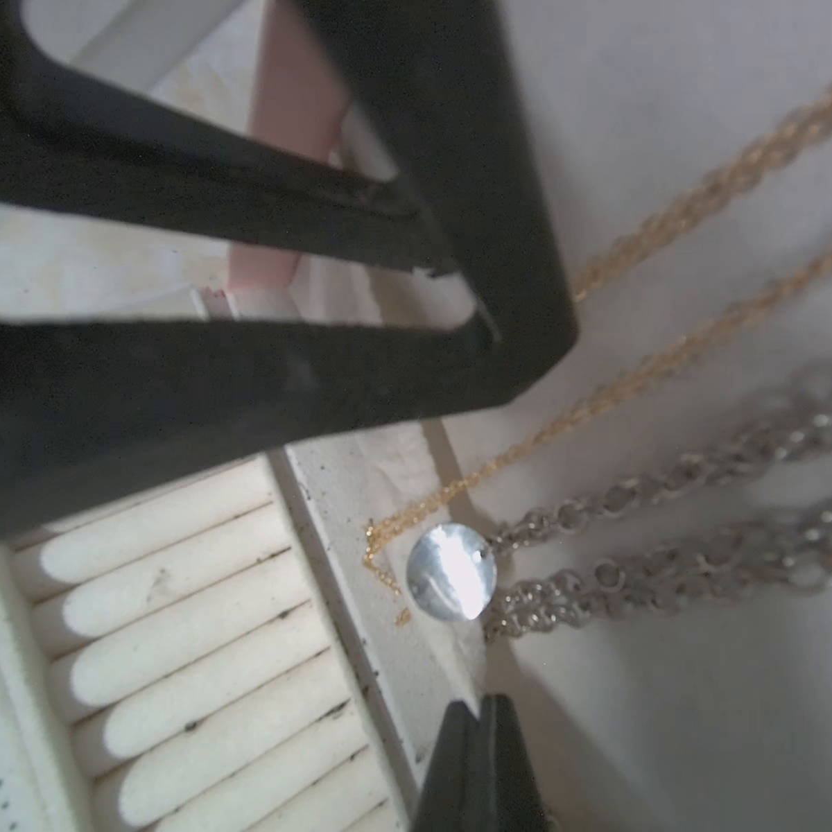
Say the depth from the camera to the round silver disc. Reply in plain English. That's 9.1 cm.
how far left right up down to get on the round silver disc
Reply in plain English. Shift 0.4 cm to the left and 2.7 cm up.
